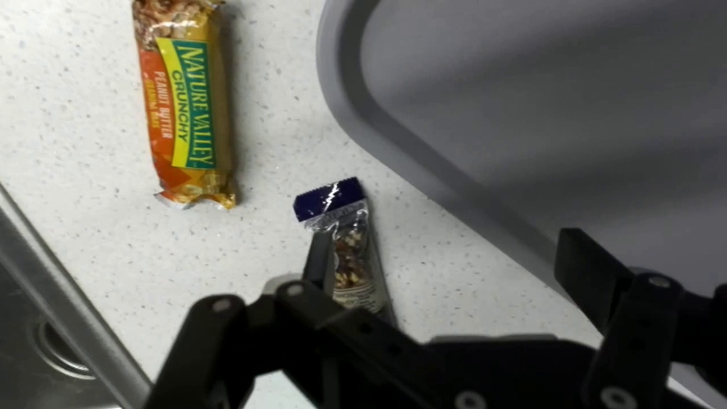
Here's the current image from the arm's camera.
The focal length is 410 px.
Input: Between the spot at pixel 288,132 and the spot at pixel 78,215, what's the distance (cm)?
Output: 15.9
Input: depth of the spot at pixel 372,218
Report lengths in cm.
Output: 26.2
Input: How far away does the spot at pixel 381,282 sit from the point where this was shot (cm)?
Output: 27.7
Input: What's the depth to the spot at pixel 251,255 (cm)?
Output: 28.1
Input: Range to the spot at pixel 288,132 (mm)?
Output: 240
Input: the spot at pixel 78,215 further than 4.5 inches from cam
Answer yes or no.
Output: Yes
